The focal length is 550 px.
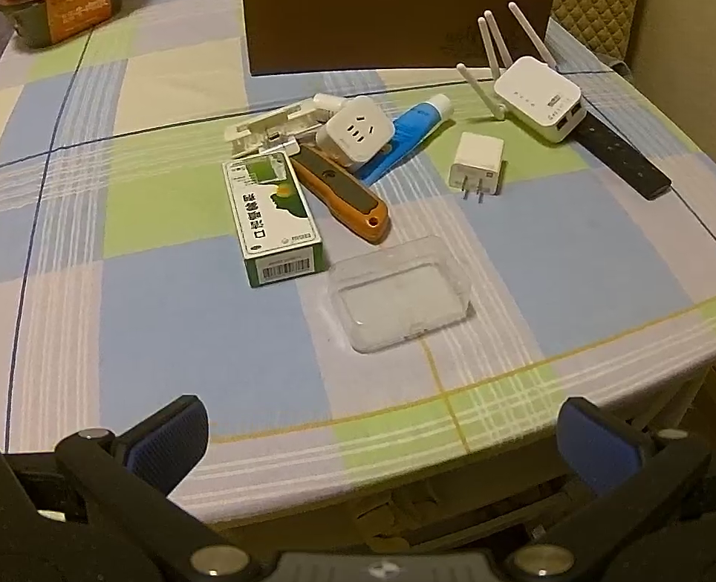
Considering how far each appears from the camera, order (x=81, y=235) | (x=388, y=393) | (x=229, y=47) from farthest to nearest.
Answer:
(x=229, y=47), (x=81, y=235), (x=388, y=393)

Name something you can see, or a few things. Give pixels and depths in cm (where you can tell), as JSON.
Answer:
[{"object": "orange-and-black utility knife", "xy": [339, 193]}, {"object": "blue tube", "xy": [407, 134]}, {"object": "white plug charger", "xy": [476, 167], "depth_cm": 45.8}, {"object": "green-and-white carton", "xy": [272, 212], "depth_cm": 41.7}, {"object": "checked tablecloth", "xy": [135, 316], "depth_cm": 38.3}, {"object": "clear plastic case", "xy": [399, 290]}]

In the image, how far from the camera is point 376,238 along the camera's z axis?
430mm

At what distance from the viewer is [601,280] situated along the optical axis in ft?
1.339

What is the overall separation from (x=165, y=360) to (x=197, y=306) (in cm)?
4.8

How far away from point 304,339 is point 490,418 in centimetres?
13.4

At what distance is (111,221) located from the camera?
44.5cm

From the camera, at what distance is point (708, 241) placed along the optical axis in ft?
1.427

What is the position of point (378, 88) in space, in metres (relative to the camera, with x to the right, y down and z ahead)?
(0.020, -0.220, 0.578)

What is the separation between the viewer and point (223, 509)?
300 millimetres

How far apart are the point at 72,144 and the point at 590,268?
0.520 m

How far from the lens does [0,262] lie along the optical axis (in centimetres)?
41.5

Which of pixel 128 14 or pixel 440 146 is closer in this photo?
pixel 440 146

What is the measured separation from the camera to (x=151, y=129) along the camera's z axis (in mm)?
532

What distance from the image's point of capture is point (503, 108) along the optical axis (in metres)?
0.542

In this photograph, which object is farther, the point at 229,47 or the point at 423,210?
the point at 229,47

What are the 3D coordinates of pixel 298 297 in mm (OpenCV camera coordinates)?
(-43, 5, 395)

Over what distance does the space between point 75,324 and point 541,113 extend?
459 millimetres
